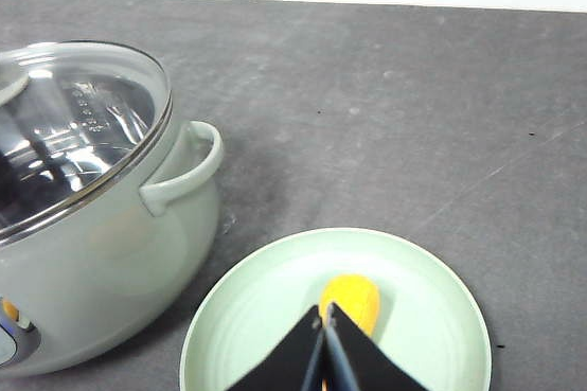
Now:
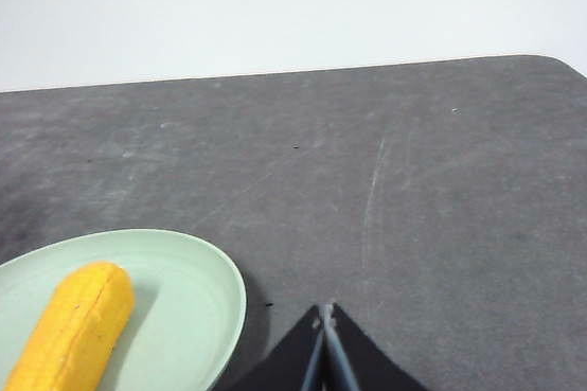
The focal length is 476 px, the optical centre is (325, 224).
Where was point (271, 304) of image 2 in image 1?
[502, 347]
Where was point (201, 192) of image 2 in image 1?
[429, 179]
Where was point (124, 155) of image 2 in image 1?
[351, 110]
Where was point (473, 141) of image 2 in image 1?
out of view
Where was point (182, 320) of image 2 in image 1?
[419, 341]
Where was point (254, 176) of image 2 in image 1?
[484, 169]
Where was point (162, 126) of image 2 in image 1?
[385, 75]
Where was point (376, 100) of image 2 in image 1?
out of view
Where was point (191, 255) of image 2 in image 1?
[429, 274]
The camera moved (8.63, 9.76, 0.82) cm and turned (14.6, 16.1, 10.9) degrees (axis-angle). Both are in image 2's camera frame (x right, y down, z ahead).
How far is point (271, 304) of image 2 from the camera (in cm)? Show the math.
Match in image 1: (502, 347)
Lens distortion: small
Corrected for the turn = (502, 347) rotated by (-14.6, -16.1, -10.9) degrees = (402, 449)
Disparity in y = 449 - 304 = 145 px
Pixels from centre = 449 - 224 = 225 px
Depth = (focal length * move down - pixels from centre * move ahead) / disparity = (476 * 9.76 - 225 * 0.82) / 145 = (4645.76 - 184.5) / 145 = 4461.26 / 145 = 30.8 cm
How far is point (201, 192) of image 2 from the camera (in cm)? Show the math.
Match in image 1: (429, 179)
Lens distortion: small
Corrected for the turn = (429, 179) rotated by (-14.6, -16.1, -10.9) degrees = (295, 295)
Disparity in y = 295 - 192 = 103 px
Pixels from centre = 295 - 224 = 71 px
Depth = (focal length * move down - pixels from centre * move ahead) / disparity = (476 * 9.76 - 71 * 0.82) / 103 = (4645.76 - 58.22) / 103 = 4587.54 / 103 = 44.5 cm
